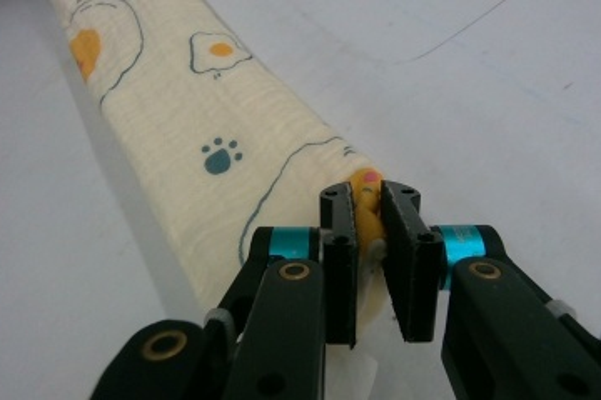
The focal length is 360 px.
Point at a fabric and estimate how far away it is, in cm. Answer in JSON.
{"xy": [236, 155], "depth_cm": 12.4}
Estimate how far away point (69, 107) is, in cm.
19.9
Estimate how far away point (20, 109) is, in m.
0.205
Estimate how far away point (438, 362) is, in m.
0.116
